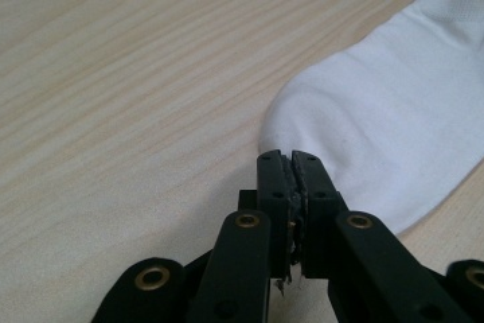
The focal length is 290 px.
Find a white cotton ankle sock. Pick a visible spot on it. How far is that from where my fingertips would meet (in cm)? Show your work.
Where the fingertips would meet: pixel (287, 181), depth ~ 11.4 cm
White cotton ankle sock: pixel (404, 108), depth ~ 13.8 cm
Forward = object depth - fingertip depth = 13.8 - 11.4 = 2.4 cm
Right of the fingertips ~ 5.8 cm
Down from the fingertips ~ -3.3 cm
Straight-line distance = sqrt(forward**2 + right**2 + down**2) = sqrt(2.4**2 + 5.8**2 + (-3.3)**2) = 7.1 cm
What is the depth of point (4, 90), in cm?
12.3
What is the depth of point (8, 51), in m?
0.13
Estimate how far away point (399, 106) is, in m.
0.14
